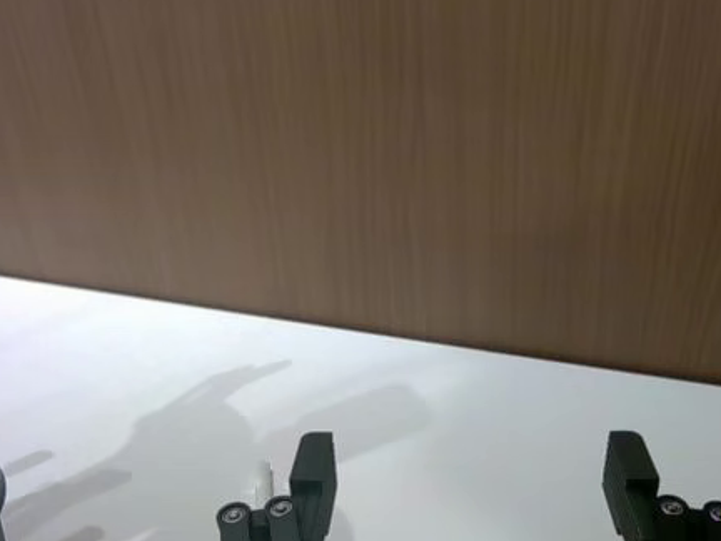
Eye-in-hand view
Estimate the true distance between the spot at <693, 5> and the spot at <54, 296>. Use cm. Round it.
About 54 cm.
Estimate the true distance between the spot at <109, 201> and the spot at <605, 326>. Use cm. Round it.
About 40 cm.
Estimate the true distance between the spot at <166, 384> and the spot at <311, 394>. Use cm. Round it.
About 10 cm.
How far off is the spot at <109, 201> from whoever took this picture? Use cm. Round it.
That's 55 cm.
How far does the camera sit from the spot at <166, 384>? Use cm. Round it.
About 45 cm.
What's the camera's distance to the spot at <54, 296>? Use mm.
596 mm, roughly.
